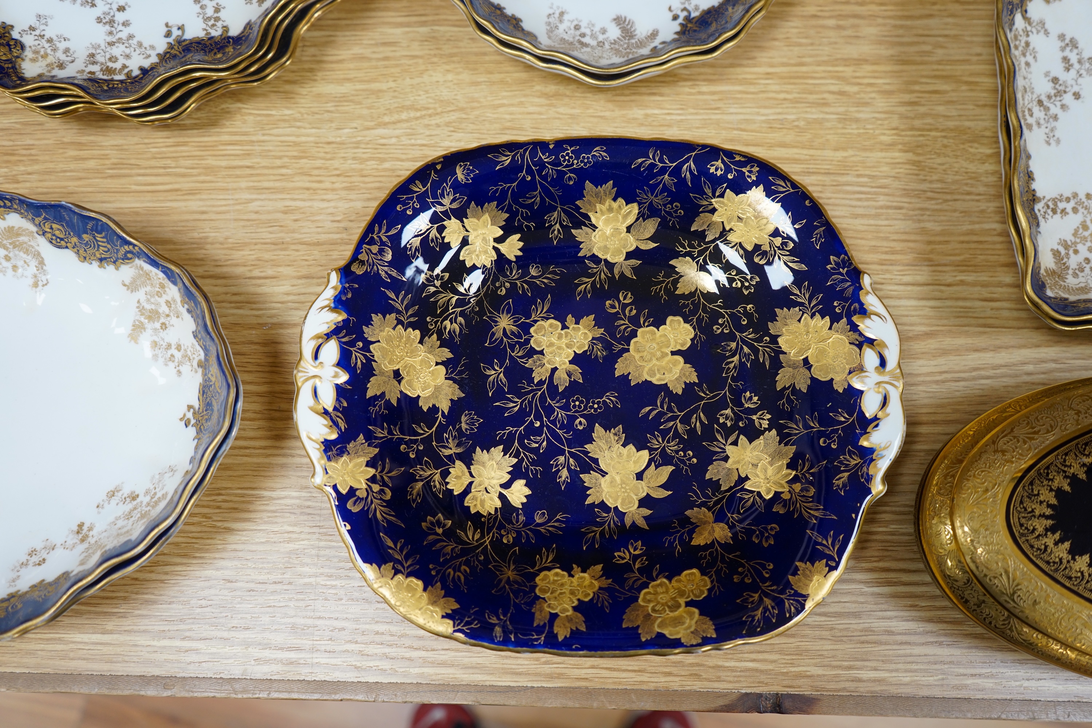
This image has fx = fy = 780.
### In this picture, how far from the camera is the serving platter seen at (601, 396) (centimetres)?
Roughly 35.9 cm.

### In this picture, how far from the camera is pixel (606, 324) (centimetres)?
Roughly 36.3 cm.

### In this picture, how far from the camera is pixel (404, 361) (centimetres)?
Roughly 34.8 cm.

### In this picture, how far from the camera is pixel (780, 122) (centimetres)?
Roughly 37.1 cm.

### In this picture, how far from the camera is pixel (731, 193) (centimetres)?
Roughly 34.6 cm.

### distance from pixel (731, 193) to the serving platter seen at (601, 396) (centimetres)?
Roughly 10.7 cm.

